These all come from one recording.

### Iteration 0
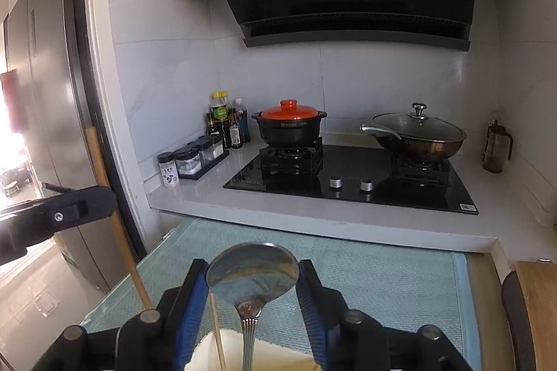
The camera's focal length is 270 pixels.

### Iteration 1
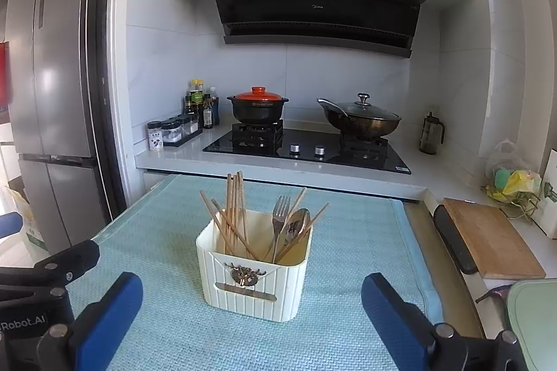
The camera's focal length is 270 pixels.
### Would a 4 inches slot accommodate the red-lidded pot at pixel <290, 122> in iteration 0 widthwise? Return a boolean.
false

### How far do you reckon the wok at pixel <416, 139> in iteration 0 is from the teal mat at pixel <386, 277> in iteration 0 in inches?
14.2 inches

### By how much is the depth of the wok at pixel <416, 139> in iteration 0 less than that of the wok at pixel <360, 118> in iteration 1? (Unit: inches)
10.2 inches

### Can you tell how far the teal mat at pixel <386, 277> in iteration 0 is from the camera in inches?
19.2 inches

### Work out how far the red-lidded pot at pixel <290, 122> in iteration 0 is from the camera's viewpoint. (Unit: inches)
30.8 inches

